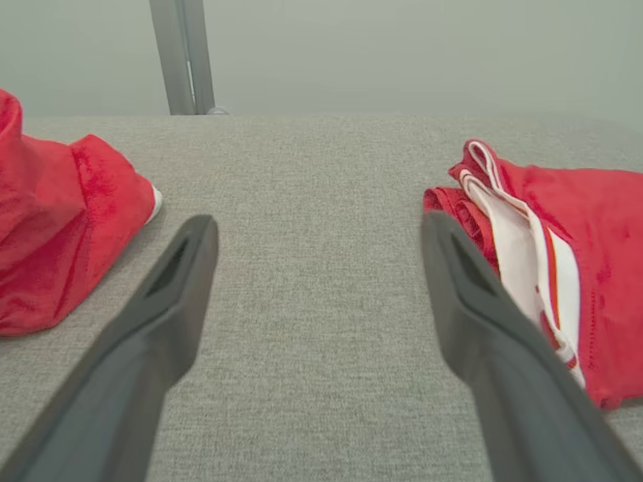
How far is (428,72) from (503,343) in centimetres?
74.8

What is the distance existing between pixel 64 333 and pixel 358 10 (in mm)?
619

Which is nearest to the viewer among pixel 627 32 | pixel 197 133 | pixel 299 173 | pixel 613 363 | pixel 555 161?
pixel 613 363

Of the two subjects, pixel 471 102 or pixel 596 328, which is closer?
pixel 596 328

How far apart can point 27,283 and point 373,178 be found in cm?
22.5

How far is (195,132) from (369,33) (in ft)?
1.316

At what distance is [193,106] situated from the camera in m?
0.794

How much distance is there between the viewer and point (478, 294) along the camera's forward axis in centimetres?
8.5

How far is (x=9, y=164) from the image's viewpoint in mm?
216

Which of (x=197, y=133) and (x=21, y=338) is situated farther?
(x=197, y=133)

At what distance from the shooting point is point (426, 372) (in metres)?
0.235

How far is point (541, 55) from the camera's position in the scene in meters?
0.749

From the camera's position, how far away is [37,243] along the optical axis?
0.759 ft

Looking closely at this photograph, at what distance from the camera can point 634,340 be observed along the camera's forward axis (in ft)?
0.740

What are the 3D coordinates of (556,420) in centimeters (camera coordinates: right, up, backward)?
(2.9, -2.2, -6.8)

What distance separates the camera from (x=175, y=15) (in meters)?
0.700

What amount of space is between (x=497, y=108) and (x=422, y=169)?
49.5 centimetres

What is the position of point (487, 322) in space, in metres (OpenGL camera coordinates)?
(0.025, -0.012, -0.081)

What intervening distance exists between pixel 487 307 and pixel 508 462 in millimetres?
22

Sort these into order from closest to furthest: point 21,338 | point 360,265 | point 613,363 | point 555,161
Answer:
point 613,363 → point 21,338 → point 360,265 → point 555,161

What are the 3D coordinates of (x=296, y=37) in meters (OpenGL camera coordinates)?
(-0.038, 0.301, -0.730)

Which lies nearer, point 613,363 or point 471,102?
point 613,363

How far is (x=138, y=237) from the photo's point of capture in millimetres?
300
